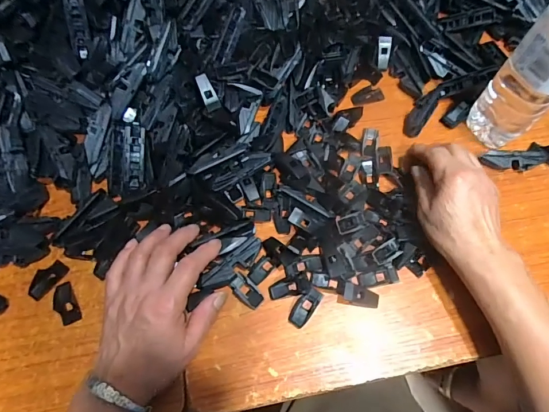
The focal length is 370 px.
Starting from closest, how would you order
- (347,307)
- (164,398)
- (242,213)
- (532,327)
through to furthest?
1. (532,327)
2. (164,398)
3. (347,307)
4. (242,213)

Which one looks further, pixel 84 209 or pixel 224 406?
pixel 84 209

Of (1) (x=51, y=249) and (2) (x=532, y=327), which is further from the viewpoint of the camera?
(1) (x=51, y=249)

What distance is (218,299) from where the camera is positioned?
368mm

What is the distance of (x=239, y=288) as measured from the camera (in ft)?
1.245

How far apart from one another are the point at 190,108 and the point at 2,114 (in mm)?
203

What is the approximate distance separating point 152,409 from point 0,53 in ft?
1.389

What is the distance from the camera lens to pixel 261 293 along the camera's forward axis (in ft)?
1.245

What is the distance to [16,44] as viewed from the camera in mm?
432

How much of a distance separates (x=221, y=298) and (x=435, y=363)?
219 mm

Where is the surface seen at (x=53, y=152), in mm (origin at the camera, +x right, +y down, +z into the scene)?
(-240, -58, 411)

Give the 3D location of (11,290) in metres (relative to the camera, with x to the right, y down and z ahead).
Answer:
(-0.273, 0.088, 0.395)

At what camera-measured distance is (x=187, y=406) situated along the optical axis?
13.41 inches

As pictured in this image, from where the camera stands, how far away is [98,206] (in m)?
0.416

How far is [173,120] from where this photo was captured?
0.428 m

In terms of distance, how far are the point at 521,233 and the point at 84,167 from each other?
503mm

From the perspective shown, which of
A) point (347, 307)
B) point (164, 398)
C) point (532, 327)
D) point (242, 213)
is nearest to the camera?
point (532, 327)

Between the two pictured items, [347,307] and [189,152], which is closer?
[347,307]

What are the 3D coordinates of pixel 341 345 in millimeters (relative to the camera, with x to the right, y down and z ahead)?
(66, 137, 360)

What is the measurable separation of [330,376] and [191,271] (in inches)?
6.52

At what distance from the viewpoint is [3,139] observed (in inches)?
16.43

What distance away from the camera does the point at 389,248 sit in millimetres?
389

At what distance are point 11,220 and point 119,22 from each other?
0.259 meters
